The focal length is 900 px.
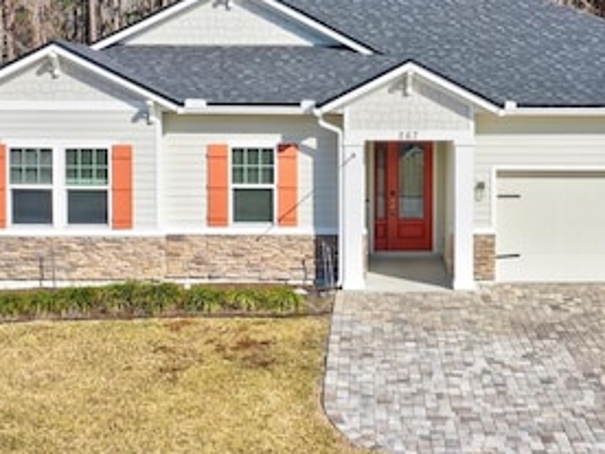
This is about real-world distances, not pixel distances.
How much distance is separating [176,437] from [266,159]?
6871 millimetres

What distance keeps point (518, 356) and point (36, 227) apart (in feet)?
27.5

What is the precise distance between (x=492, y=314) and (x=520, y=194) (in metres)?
2.74

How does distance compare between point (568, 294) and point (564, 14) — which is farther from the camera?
point (564, 14)

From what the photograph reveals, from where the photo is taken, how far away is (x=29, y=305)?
1442cm

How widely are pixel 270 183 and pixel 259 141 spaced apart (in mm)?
744

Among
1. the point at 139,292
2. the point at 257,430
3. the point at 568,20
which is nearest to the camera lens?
the point at 257,430

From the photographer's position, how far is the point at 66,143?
50.2 feet

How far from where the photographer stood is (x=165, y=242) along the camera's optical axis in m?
15.5

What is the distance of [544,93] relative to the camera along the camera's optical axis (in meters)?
15.3

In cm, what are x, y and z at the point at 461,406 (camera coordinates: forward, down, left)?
(1022, 202, -181)

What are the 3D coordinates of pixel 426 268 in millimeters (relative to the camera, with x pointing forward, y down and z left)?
(16751, 770, -2330)

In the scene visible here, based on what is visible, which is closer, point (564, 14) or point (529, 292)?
point (529, 292)

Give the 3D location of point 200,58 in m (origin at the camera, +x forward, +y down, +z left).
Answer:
(17.16, -3.24, 1.93)

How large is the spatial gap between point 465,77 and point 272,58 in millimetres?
3728

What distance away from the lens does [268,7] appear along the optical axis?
17409mm

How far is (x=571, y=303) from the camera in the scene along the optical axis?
47.0 feet

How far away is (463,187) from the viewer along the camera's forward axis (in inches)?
594

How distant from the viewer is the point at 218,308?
14.3 meters

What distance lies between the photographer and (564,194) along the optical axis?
15.5 m

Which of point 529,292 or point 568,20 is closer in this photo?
point 529,292

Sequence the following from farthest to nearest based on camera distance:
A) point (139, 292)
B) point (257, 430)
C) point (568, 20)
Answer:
point (568, 20) > point (139, 292) > point (257, 430)

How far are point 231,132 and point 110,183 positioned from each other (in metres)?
2.16
